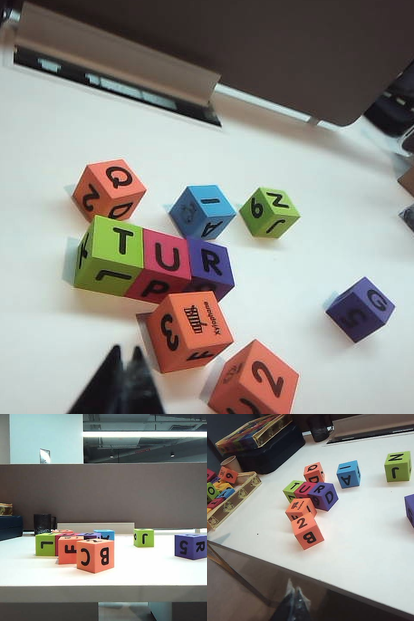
How far apart are the fingertips and the blocks at pixel 155,263? No need to be exact.
approx 29 cm
